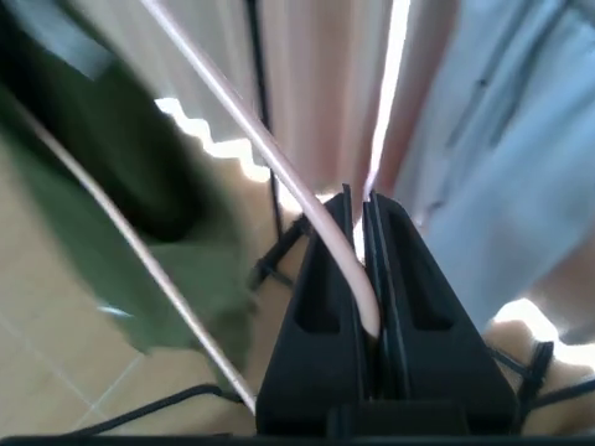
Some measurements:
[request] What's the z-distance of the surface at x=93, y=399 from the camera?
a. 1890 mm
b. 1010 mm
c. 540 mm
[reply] b.
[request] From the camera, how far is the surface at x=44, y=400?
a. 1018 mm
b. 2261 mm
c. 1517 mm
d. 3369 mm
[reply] a.
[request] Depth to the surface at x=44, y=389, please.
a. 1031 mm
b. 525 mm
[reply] a.
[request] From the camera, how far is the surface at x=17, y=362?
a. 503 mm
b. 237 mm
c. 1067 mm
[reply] c.
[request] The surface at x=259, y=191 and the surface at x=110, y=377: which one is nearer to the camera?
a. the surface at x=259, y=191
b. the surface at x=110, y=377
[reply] b.
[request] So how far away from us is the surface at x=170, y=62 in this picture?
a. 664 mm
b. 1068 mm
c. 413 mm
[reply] b.
